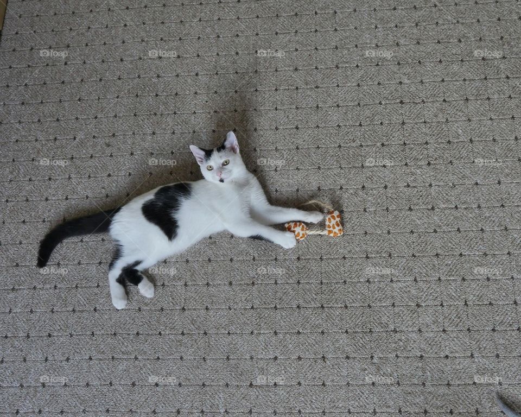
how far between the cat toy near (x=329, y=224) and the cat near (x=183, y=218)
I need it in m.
Best guess: 0.280 metres.

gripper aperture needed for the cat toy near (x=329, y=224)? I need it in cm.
Around 6.7 centimetres, I'd say.

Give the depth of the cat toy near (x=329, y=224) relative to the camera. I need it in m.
It's about 1.064 metres away.

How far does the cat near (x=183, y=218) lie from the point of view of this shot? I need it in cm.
That's 103.9 centimetres.

